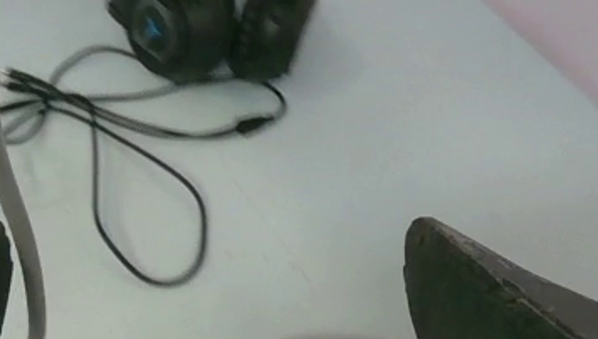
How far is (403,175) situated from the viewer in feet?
2.01

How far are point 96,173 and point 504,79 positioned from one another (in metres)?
0.42

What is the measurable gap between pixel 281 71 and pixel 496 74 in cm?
25.2

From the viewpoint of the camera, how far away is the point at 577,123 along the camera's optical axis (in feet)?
2.37

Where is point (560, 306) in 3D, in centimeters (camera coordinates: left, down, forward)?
(-3.4, 1.8, 10.1)

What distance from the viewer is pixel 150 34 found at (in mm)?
568

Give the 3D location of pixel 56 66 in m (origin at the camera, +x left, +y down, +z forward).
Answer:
(0.205, -0.087, 0.587)

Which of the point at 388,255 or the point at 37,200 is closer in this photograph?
the point at 37,200

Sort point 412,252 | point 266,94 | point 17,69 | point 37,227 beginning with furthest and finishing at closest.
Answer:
point 266,94
point 17,69
point 37,227
point 412,252

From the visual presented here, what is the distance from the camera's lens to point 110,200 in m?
0.51

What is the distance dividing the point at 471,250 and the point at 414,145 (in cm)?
52.4

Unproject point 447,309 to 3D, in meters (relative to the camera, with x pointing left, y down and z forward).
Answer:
(-0.025, 0.024, 0.128)

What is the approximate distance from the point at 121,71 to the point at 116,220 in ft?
0.52

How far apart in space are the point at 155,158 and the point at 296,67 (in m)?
0.19

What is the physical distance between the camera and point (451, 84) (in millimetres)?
714

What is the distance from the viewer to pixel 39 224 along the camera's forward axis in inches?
18.95

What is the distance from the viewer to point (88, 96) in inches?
22.65

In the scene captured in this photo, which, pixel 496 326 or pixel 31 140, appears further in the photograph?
pixel 31 140

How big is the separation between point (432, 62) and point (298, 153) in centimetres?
21.1

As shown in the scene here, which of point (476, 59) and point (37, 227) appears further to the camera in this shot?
point (476, 59)

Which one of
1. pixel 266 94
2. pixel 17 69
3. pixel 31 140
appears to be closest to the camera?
pixel 31 140

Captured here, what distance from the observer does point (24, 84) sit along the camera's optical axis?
1.821 feet

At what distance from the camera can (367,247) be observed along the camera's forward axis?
54.8cm
